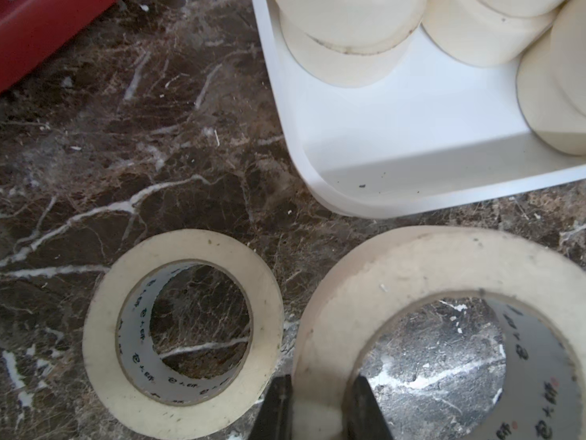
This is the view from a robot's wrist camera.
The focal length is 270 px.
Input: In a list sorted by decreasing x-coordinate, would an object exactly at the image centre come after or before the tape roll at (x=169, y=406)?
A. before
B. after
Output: A
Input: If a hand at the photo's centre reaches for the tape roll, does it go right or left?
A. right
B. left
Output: B
